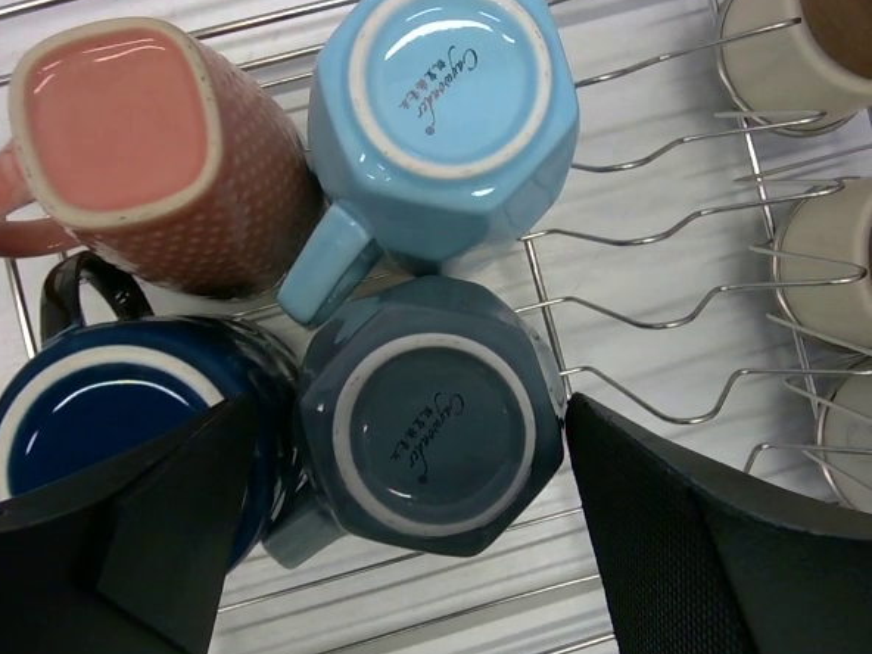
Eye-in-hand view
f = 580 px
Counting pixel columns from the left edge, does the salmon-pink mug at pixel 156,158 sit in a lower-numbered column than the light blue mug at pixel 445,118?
yes
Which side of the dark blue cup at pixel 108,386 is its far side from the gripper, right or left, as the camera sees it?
left
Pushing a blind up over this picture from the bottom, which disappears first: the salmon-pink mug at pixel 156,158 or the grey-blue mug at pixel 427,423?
the grey-blue mug
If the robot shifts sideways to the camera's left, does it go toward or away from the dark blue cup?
toward
